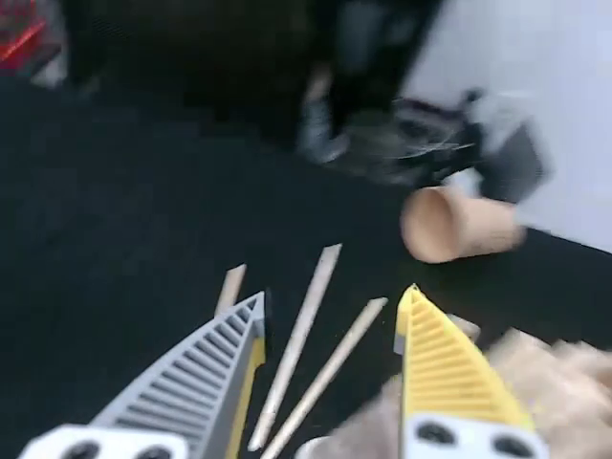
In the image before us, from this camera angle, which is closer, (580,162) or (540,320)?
(540,320)

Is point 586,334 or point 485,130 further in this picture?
point 485,130

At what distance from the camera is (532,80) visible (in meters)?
1.227

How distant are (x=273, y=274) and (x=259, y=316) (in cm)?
26.1

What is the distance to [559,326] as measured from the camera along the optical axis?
418 mm

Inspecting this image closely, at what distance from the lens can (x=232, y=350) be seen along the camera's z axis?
101mm

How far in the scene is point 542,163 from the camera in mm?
1108

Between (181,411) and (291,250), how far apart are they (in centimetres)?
31.1

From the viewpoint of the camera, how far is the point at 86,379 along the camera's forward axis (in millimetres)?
297

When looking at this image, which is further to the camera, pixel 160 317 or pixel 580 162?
pixel 580 162

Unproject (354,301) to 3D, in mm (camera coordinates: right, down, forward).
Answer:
(52, 68, 381)

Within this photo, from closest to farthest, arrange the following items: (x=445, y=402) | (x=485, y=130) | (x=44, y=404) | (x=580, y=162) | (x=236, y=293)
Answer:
(x=445, y=402) < (x=44, y=404) < (x=236, y=293) < (x=580, y=162) < (x=485, y=130)

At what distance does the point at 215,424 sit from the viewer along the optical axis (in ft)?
0.267

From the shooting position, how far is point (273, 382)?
1.070 feet

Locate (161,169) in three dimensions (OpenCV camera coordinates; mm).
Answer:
(-125, -51, 406)

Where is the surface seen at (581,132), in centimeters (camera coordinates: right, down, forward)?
(65.7, -21.0, 100.0)

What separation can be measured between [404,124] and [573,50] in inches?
20.18

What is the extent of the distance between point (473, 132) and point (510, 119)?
0.106m

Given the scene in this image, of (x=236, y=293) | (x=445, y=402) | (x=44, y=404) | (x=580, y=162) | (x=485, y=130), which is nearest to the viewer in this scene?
(x=445, y=402)

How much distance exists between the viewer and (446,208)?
43.5cm

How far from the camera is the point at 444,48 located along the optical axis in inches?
54.75

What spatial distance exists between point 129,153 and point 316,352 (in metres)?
0.249

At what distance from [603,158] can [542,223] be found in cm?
20.2
